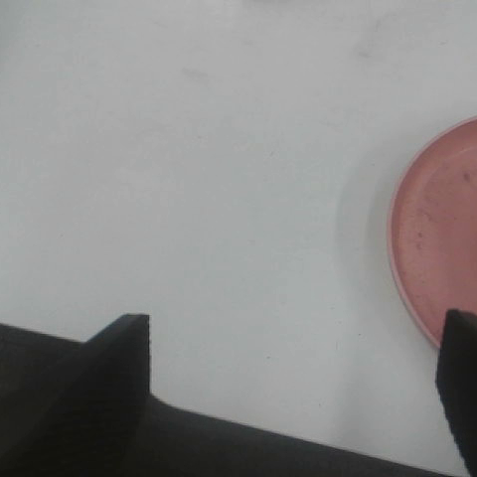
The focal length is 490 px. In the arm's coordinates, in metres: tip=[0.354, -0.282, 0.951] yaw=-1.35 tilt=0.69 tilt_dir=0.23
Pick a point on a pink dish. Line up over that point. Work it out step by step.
Pink dish: at (468, 189)
Going straight down, the gripper lands at: (289, 374)
Gap right in the image ≈ 0.132 m
Gap up in the image ≈ 0.129 m
Image right, in the arm's axes = (cos(yaw), sin(yaw)) = (cos(-1.35), sin(-1.35)) = (0.219, -0.976)
Image up, in the arm's axes = (-sin(yaw), cos(yaw)) = (0.976, 0.219)
Move = gap right × image right + gap up × image up = 0.132 × (0.219, -0.976) + 0.129 × (0.976, 0.219) = (0.155, -0.101) m
Target = tip + move = (0.354, -0.282) + (0.155, -0.101) = (0.509, -0.383) m
Length of the move = √(0.155² + (-0.101)²) = 0.185 m
Already lined up (within 0.02 m)? 0.185 ≥ 0.02, so no
